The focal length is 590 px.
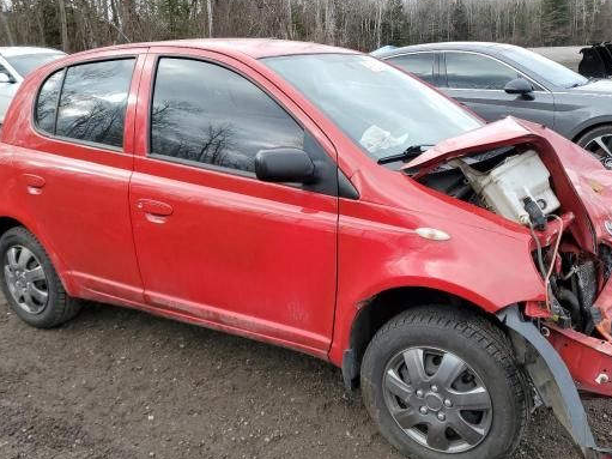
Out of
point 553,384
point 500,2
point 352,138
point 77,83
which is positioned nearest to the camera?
point 553,384

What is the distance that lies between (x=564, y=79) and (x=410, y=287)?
17.8 feet

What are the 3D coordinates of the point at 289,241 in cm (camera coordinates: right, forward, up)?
(-7, 265, -5)

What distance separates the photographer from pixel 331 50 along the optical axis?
345cm

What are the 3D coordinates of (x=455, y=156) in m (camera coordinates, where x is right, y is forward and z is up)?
(0.62, 2.42, 0.30)

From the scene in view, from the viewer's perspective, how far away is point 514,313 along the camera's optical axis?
7.20 ft

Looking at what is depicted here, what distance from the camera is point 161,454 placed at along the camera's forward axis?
8.87ft

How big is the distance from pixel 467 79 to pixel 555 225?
5.05 metres

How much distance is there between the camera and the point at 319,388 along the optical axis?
10.3ft

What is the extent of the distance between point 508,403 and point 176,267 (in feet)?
5.61

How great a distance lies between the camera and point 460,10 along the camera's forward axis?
7061cm

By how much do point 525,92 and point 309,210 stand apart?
460 centimetres

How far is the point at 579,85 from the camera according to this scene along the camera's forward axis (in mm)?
6708

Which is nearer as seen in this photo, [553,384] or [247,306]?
[553,384]

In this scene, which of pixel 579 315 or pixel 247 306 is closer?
pixel 579 315

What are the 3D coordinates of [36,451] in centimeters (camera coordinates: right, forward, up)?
(-124, 277, -102)

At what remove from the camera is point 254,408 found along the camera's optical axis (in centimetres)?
301

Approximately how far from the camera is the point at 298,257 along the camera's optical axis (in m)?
2.65

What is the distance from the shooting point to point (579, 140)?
6.36 m

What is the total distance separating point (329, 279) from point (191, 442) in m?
1.02

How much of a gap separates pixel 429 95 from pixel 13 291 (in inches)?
116

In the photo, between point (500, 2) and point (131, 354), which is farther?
point (500, 2)

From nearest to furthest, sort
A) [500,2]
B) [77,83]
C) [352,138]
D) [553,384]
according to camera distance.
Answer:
1. [553,384]
2. [352,138]
3. [77,83]
4. [500,2]
